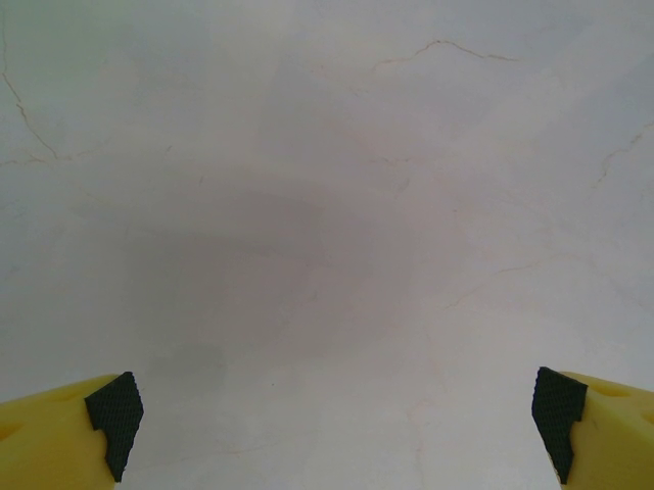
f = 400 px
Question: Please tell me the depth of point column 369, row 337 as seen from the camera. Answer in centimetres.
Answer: 20.1 centimetres

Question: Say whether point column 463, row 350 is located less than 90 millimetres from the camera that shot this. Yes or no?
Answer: no

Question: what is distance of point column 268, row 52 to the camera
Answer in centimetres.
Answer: 23.2 centimetres

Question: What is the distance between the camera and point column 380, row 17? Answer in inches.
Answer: 10.6 inches

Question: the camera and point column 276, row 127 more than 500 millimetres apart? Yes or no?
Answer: no

